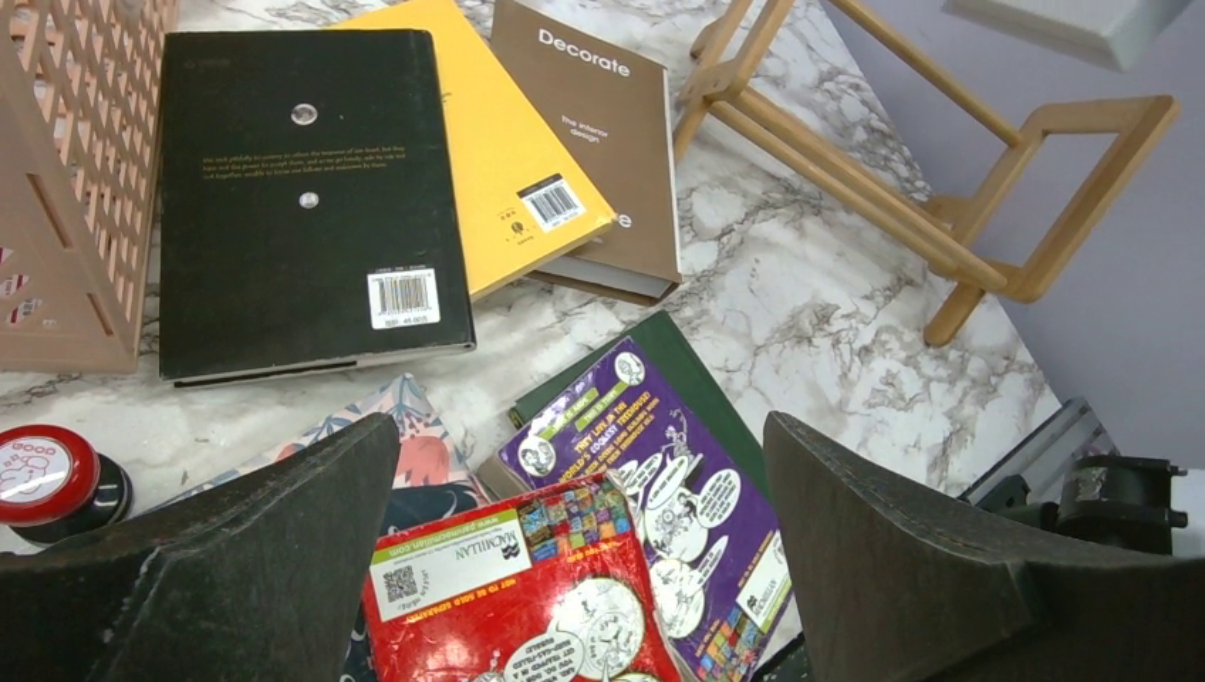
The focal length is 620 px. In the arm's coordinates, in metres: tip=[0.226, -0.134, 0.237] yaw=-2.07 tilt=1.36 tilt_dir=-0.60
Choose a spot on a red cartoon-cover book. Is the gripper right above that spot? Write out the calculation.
Red cartoon-cover book: pixel (508, 590)
Spot straight below the gripper: (433, 531)
Offset right in the image ≈ 0.037 m
Offset up in the image ≈ -0.023 m
Image right, in the arm's axes = (cos(yaw), sin(yaw)) = (cos(-2.07), sin(-2.07)) = (-0.479, -0.878)
Image up, in the arm's axes = (-sin(yaw), cos(yaw)) = (0.878, -0.479)
Move = offset right × image right + offset up × image up = 0.037 × (-0.479, -0.878) + (-0.023) × (0.878, -0.479) = (-0.038, -0.021) m
Target = tip + move = (0.226, -0.134) + (-0.038, -0.021) = (0.188, -0.155) m
Distance to move = √((-0.038)² + (-0.021)²) = 0.043 m
Lined up (within 0.02 m)? 0.043 ≥ 0.02, so no
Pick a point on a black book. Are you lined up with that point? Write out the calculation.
Black book: pixel (316, 284)
Spot straight below the gripper: (433, 531)
Offset right in the image ≈ -0.070 m
Offset up in the image ≈ 0.126 m
Image right, in the arm's axes = (cos(yaw), sin(yaw)) = (cos(-2.07), sin(-2.07)) = (-0.479, -0.878)
Image up, in the arm's axes = (-sin(yaw), cos(yaw)) = (0.878, -0.479)
Move = offset right × image right + offset up × image up = -0.070 × (-0.479, -0.878) + 0.126 × (0.878, -0.479) = (0.144, 0.001) m
Target = tip + move = (0.226, -0.134) + (0.144, 0.001) = (0.370, -0.133) m
Distance to move = √(0.144² + 0.001²) = 0.144 m
Lined up (within 0.02 m)? 0.144 ≥ 0.02, so no
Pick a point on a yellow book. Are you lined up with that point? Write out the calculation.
Yellow book: pixel (533, 209)
Spot straight below the gripper: (433, 531)
Offset right in the image ≈ 0.040 m
Offset up in the image ≈ 0.200 m
Image right, in the arm's axes = (cos(yaw), sin(yaw)) = (cos(-2.07), sin(-2.07)) = (-0.479, -0.878)
Image up, in the arm's axes = (-sin(yaw), cos(yaw)) = (0.878, -0.479)
Move = offset right × image right + offset up × image up = 0.040 × (-0.479, -0.878) + 0.200 × (0.878, -0.479) = (0.156, -0.131) m
Target = tip + move = (0.226, -0.134) + (0.156, -0.131) = (0.382, -0.265) m
Distance to move = √(0.156² + (-0.131)²) = 0.204 m
Lined up (within 0.02 m)? 0.204 ≥ 0.02, so no
